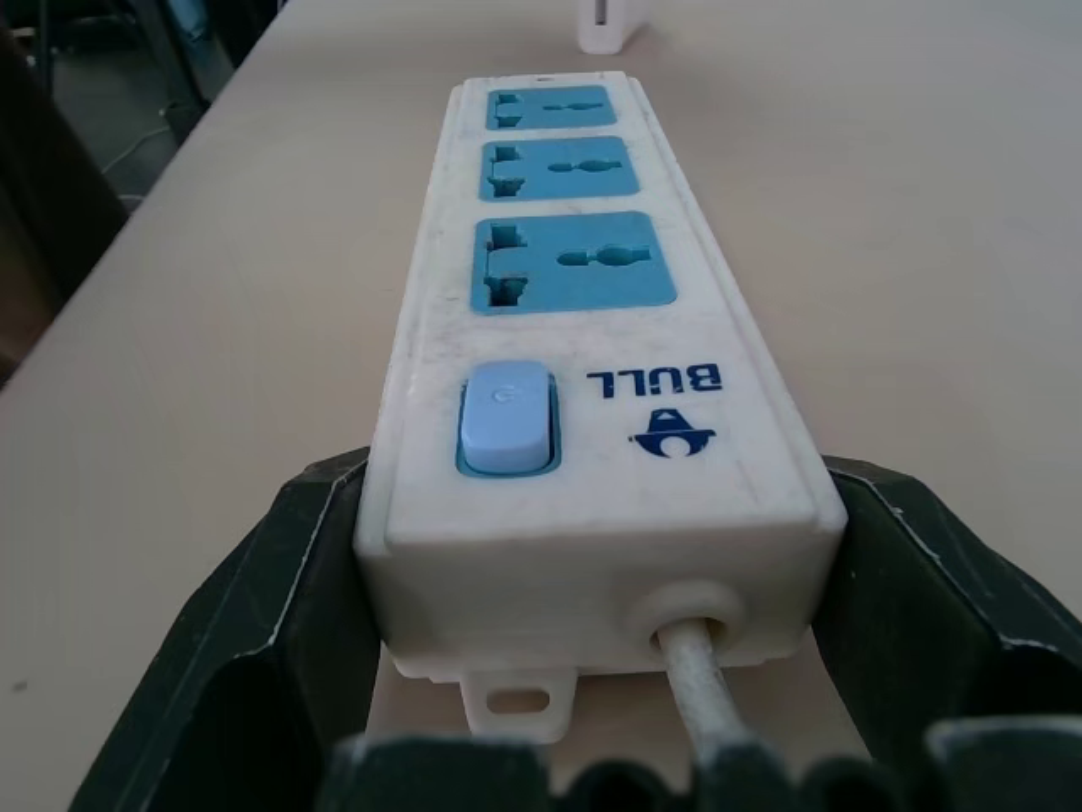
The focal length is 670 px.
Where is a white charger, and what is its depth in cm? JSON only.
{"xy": [595, 477], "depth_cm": 7.7}
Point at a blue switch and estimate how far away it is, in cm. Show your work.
Location: (504, 432)
Edge pixels: (462, 417), (551, 417)
Apparent size = 551 - 462 = 89 px
Physical size ≈ 1.1 cm
Distance = focal length · physical size / apparent size = 670 · 1.1 / 89 = 8.3 cm
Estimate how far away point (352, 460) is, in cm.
8.6
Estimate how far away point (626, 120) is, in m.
0.163
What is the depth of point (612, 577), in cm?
7.5
